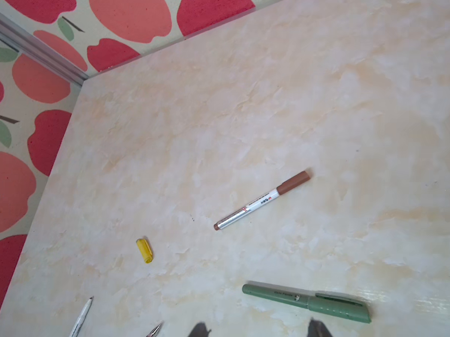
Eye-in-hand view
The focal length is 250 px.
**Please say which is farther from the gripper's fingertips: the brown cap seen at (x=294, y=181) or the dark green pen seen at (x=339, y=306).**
the brown cap

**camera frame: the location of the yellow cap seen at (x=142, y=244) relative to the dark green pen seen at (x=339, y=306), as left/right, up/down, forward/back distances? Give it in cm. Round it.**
left by 26cm, up by 3cm, forward by 15cm

